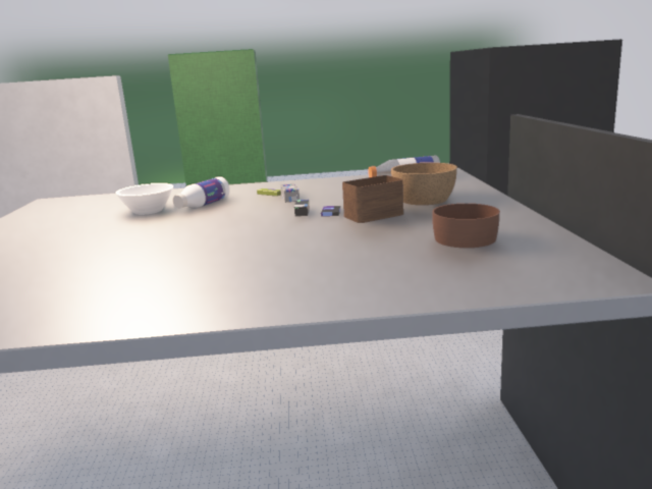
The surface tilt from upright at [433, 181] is 5°.
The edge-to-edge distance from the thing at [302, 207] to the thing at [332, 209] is 27 mm.
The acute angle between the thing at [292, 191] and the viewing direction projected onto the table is 10°.
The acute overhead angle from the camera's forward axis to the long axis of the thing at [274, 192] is 55°.
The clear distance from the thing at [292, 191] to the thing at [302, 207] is 74 mm.
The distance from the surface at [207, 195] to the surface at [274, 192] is 157 mm.
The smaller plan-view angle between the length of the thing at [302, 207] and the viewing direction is 3°.
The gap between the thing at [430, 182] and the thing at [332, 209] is 119 mm.
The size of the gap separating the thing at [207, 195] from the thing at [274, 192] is 67 mm.
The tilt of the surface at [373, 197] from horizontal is 90°.
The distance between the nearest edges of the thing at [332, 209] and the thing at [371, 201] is 11 mm.
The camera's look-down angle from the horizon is 18°.
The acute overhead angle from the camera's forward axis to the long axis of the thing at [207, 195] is 31°.
